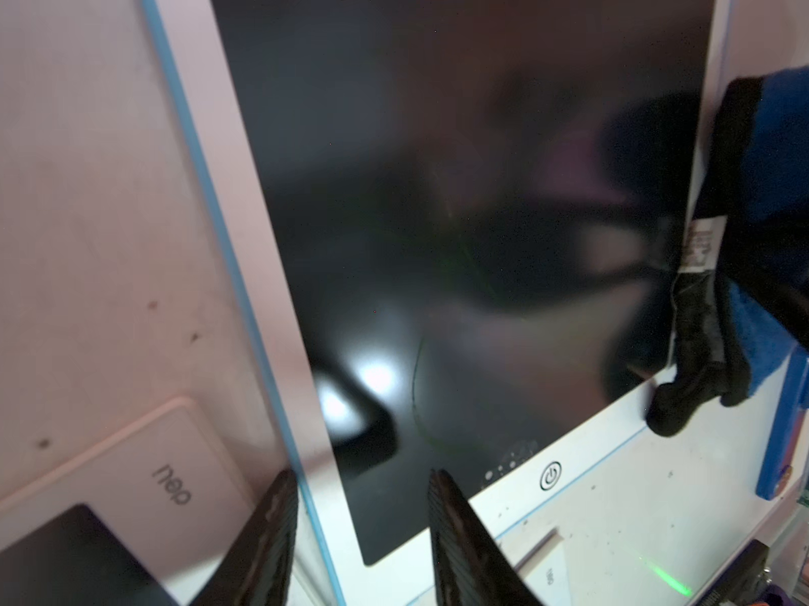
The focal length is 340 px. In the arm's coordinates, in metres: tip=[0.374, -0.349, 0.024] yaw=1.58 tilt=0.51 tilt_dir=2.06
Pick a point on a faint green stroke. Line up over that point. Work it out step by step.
Faint green stroke: pixel (414, 401)
Spot straight below the gripper: (351, 476)
Gap right in the picture ≈ 0.021 m
Gap up in the picture ≈ 0.018 m
Picture right, in the arm's axes = (cos(yaw), sin(yaw)) = (cos(1.58), sin(1.58)) = (-0.009, 1.000)
Picture up, in the arm's axes = (-sin(yaw), cos(yaw)) = (-1.000, -0.009)
Move = gap right × picture right + gap up × picture up = 0.021 × (-0.009, 1.000) + 0.018 × (-1.000, -0.009) = (-0.018, 0.021) m
Target = tip + move = (0.374, -0.349) + (-0.018, 0.021) = (0.356, -0.328) m
Length of the move = √((-0.018)² + 0.021²) = 0.028 m
Lined up to begin with (within 0.02 m)? 0.028 ≥ 0.02, so no
